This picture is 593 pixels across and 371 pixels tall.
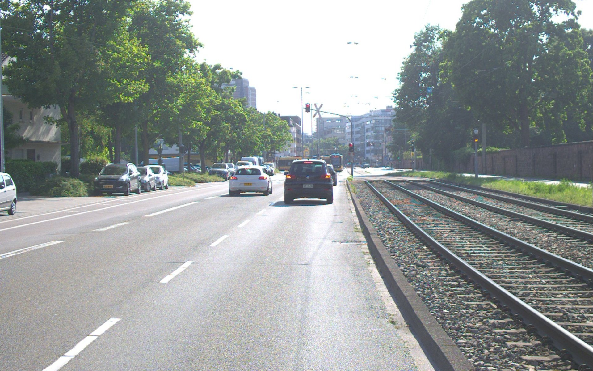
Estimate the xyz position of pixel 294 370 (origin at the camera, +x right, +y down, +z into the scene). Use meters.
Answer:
(0.00, 1.39, 7.84)

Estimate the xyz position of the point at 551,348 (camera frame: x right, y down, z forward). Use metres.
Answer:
(2.11, 1.36, 8.69)

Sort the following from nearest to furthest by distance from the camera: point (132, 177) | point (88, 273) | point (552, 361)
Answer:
point (552, 361) → point (88, 273) → point (132, 177)

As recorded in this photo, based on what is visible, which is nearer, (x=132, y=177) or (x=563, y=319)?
(x=563, y=319)

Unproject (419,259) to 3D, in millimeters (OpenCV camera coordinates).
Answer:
(1947, 1207, 16462)

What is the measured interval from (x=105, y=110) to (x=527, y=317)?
58095mm

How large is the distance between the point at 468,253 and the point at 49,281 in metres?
7.72

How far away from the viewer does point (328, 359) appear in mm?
8416

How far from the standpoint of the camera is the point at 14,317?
10420 millimetres

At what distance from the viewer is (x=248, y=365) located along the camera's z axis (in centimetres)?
806

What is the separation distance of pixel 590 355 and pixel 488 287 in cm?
501

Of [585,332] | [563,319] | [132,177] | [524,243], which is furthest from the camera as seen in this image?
[132,177]

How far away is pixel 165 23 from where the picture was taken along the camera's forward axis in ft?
223

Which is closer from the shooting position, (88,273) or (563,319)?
(563,319)

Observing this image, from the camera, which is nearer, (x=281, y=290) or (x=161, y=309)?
(x=161, y=309)

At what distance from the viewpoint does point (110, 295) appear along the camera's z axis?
12.3 m

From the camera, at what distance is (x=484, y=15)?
76540mm

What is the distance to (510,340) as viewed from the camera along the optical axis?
9.15 meters

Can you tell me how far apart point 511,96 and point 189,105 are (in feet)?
77.5

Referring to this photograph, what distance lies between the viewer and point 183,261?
54.3 feet

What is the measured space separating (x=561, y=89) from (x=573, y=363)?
72.3 metres

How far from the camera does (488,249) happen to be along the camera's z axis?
61.9ft

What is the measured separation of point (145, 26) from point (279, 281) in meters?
55.8
